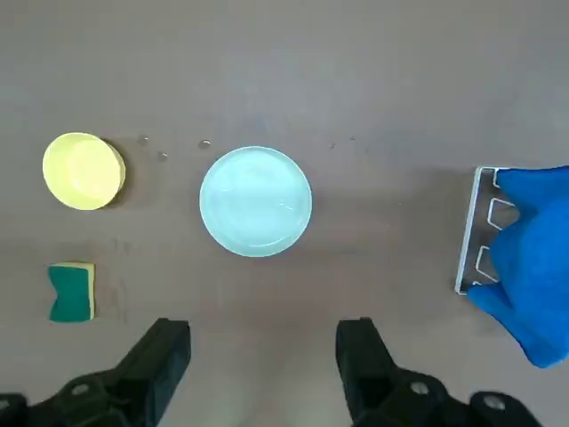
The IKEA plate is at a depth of 58.0 cm.
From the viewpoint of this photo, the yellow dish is 56.3 cm away.
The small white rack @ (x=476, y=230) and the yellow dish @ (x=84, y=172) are 67.4 cm apart.
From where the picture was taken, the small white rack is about 59.8 cm away.
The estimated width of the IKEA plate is 18.5 cm.
